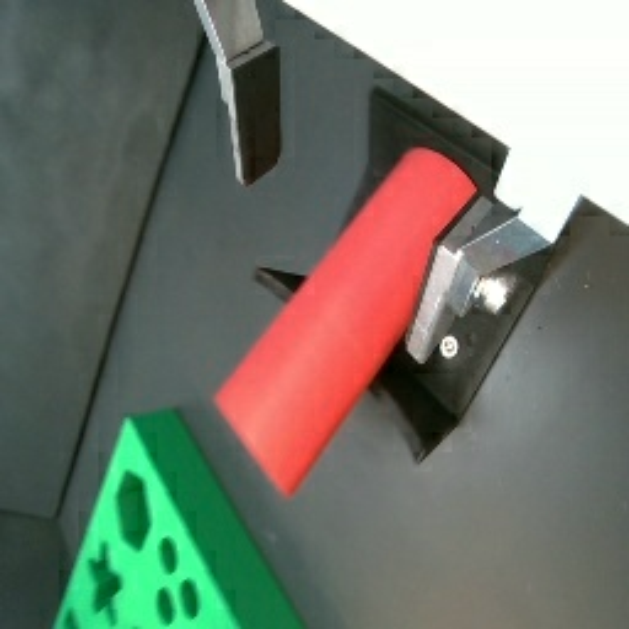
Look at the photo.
What's the camera depth reading for the spot at (x=480, y=173)?
[a] 116 mm
[b] 197 mm
Answer:
[b] 197 mm
Relative to the spot at (x=490, y=42), how far back does the spot at (x=210, y=94) sit?
[a] 192 mm
[b] 296 mm
Answer:
[b] 296 mm
Who is nearer to the camera, the spot at (x=303, y=300) or the spot at (x=60, y=497)?
[a] the spot at (x=60, y=497)
[b] the spot at (x=303, y=300)
Answer:
[b] the spot at (x=303, y=300)
Find the distance between the spot at (x=448, y=431) and the camera.
[a] 303 mm
[b] 444 mm
[c] 207 mm
Answer:
[c] 207 mm
